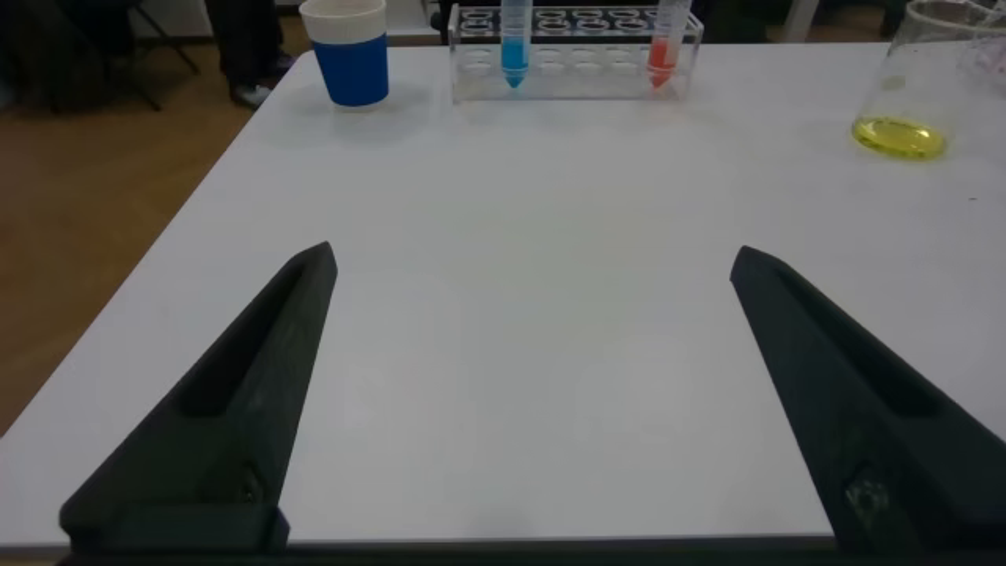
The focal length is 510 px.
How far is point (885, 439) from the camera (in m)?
0.078
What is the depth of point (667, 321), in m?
0.299
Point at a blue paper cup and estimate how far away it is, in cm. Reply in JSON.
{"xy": [343, 22], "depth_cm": 43.4}
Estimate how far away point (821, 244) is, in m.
0.348
